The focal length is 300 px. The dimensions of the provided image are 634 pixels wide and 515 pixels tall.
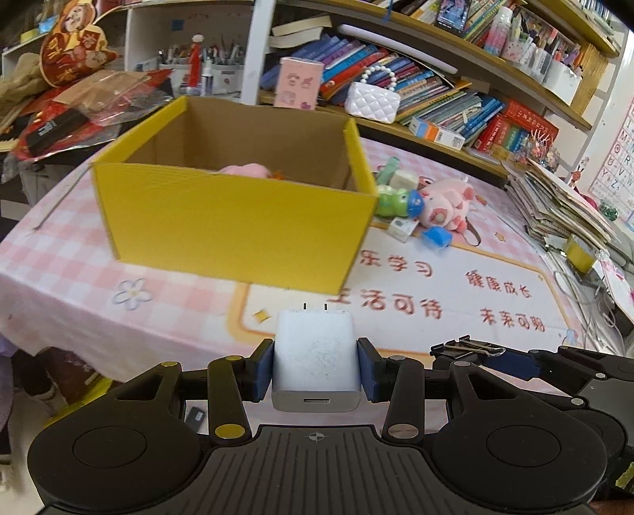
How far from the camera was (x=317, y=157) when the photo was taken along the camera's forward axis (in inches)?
16.25

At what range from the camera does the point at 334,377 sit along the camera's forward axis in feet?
0.419

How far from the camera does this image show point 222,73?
0.667 meters

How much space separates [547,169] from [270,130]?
0.841 m

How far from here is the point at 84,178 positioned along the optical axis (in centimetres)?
34.7

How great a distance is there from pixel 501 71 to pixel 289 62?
558 mm

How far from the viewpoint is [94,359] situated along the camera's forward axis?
280mm

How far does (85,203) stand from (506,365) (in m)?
0.506

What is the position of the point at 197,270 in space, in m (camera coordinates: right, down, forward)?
(-0.118, -0.004, 0.275)

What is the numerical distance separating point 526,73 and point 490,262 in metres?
0.528

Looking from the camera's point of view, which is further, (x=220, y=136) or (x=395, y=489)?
(x=220, y=136)

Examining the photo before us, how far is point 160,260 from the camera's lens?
262 millimetres

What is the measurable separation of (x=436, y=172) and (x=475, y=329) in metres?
0.441

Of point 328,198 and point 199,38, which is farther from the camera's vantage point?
point 199,38

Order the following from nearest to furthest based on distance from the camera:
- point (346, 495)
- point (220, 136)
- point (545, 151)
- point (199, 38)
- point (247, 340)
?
point (346, 495) → point (247, 340) → point (220, 136) → point (199, 38) → point (545, 151)

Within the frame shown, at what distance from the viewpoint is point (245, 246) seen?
25.7 centimetres

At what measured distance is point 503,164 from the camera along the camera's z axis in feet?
2.402

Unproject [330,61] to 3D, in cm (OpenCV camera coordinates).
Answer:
(3.1, -53.1, 60.1)

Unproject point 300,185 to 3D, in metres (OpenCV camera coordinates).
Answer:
(-0.013, -0.065, 0.209)

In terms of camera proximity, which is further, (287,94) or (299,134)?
(287,94)

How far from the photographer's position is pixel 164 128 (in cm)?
29.4

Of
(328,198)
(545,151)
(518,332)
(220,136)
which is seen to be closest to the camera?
(328,198)

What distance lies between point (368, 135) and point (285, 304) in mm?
574
